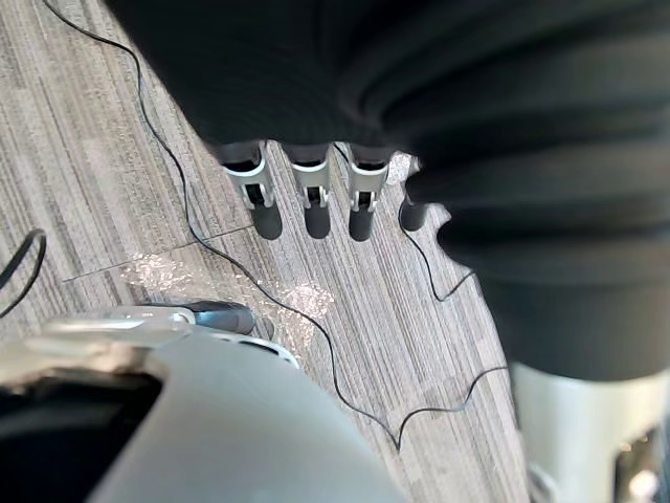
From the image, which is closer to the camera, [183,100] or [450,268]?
[183,100]

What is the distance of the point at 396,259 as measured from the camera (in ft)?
2.173

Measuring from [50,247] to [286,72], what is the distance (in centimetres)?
65.8

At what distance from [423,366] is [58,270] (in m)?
0.700

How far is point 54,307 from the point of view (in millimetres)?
527

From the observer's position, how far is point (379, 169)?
0.497ft

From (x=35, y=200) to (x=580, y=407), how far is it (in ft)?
2.378

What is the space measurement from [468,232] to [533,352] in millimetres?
28

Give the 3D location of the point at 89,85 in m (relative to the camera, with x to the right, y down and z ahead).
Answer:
(-0.423, -0.292, 0.525)

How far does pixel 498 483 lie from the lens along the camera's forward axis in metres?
0.741

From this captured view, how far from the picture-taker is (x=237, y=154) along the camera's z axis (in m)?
0.120

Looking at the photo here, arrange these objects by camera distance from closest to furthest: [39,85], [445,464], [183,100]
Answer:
[183,100] → [39,85] → [445,464]

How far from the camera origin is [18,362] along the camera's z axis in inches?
5.36

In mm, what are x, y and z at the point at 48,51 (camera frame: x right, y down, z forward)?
(-486, -344, 512)

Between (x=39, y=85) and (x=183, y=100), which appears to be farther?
(x=39, y=85)

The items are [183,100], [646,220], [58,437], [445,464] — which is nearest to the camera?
[646,220]

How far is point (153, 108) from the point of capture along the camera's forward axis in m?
0.544

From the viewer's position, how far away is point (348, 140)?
0.086 m

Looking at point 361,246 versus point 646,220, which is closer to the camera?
point 646,220

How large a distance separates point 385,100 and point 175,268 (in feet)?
1.948

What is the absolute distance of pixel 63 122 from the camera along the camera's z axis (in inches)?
20.46

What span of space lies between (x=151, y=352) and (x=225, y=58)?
4.98 inches

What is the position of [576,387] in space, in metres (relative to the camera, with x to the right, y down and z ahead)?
(0.045, 0.024, 0.061)
